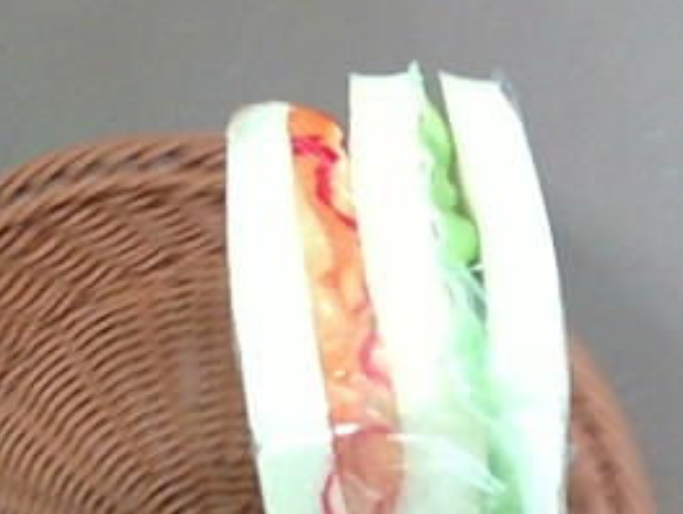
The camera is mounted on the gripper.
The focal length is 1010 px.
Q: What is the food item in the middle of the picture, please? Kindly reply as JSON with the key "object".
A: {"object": "sandwich"}
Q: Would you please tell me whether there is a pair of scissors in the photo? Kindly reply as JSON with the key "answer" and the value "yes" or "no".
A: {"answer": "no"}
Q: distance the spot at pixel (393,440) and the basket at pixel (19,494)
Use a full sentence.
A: The actual distance between the spot at pixel (393,440) and the basket at pixel (19,494) is close to 11.4 inches.
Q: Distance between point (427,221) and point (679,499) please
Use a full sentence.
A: The direct distance between point (427,221) and point (679,499) works out to 9.3 inches.
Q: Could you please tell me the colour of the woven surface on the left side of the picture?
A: Reddish-brown
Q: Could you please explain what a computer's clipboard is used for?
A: A clipboard temporarily holds copied or cut data so that it can be pasted elsewhere.
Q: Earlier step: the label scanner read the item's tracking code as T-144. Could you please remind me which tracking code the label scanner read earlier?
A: The label scanner read the tracking code T-144.
